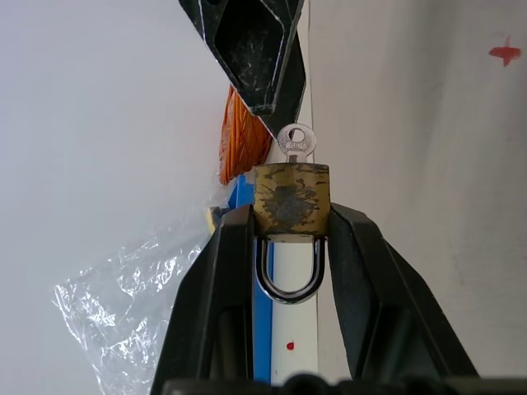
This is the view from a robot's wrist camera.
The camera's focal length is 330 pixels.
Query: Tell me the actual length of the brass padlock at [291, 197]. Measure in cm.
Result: 6cm.
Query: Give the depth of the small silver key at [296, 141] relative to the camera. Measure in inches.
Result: 4in.
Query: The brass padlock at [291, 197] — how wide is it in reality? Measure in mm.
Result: 21mm.
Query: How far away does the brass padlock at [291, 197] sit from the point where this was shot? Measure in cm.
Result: 9cm.
